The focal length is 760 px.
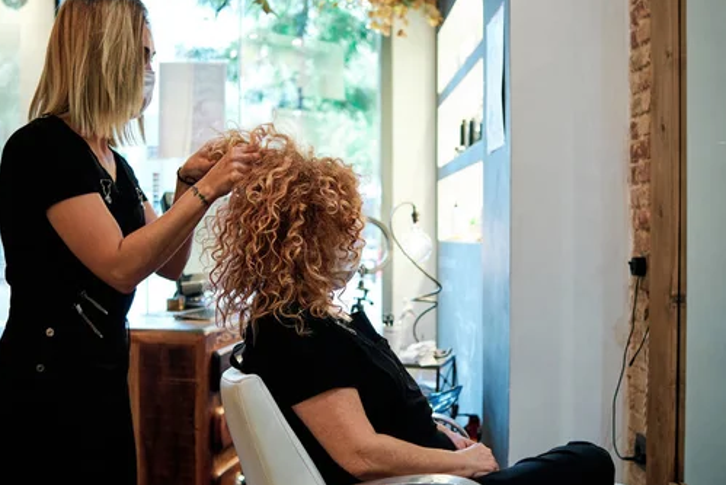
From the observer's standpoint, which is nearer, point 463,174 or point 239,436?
point 239,436

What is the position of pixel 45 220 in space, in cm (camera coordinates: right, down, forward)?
(-56, -4, 135)

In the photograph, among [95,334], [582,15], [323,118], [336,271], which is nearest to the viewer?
[95,334]

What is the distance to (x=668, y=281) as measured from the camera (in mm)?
2431

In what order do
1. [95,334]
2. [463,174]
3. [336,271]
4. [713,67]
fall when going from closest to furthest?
[95,334], [336,271], [713,67], [463,174]

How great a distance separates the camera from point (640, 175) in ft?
8.81

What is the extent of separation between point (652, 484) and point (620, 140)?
1.20 metres

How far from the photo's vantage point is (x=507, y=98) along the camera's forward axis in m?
2.82

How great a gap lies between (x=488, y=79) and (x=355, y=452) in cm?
204

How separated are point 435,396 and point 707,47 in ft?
5.12

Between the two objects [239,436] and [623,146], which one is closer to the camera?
[239,436]

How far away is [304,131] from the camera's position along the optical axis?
5180mm

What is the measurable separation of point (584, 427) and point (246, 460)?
1.69 meters

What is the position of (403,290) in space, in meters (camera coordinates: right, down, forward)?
(0.27, 0.32, 5.05)

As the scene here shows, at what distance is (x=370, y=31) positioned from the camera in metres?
5.19

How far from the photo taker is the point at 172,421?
2.35 metres

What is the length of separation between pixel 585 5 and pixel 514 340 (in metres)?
1.24

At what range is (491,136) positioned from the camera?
123 inches

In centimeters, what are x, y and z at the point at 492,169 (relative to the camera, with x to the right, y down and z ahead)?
(52, -29, 309)

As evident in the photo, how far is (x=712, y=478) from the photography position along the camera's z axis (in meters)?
2.40

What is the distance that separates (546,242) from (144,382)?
58.3 inches

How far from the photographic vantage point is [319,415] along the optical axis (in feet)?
5.00

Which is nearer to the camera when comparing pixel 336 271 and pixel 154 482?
pixel 336 271
